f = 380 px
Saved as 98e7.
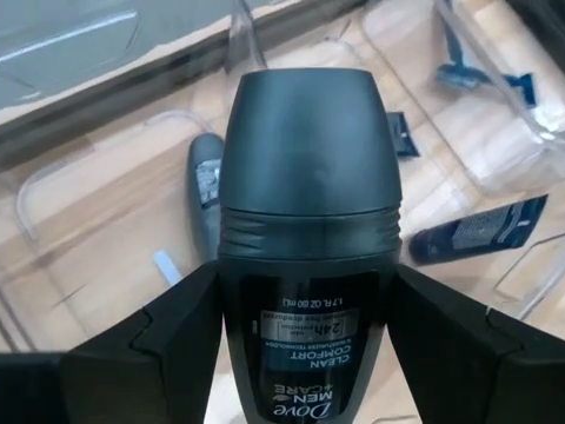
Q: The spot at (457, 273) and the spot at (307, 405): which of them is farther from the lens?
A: The spot at (457, 273)
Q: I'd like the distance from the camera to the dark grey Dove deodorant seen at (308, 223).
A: 8 centimetres
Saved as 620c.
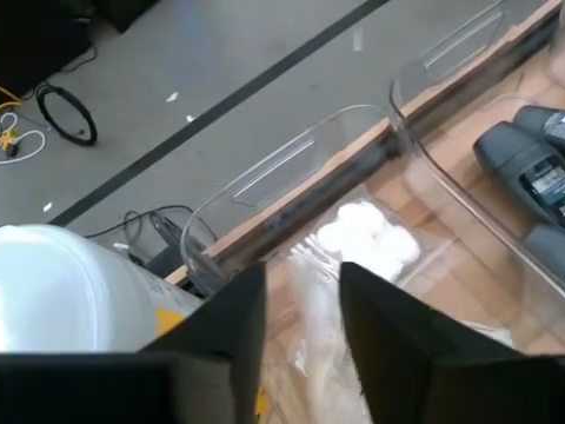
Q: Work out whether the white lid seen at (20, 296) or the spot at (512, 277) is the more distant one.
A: The spot at (512, 277)
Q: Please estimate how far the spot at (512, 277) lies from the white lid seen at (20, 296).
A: 31 centimetres
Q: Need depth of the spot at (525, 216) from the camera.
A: 31 centimetres
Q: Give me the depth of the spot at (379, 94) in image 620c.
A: 144 centimetres
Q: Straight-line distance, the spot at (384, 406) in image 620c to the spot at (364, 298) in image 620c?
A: 2 centimetres
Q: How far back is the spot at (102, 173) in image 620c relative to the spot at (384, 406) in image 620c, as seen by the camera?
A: 153 centimetres
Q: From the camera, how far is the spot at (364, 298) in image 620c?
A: 8 centimetres
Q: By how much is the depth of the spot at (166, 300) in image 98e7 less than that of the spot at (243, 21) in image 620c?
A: 173 centimetres
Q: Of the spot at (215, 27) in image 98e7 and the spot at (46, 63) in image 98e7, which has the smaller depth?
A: The spot at (46, 63) in image 98e7
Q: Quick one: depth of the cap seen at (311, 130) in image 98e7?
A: 8 centimetres
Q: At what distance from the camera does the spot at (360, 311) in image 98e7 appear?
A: 9 centimetres
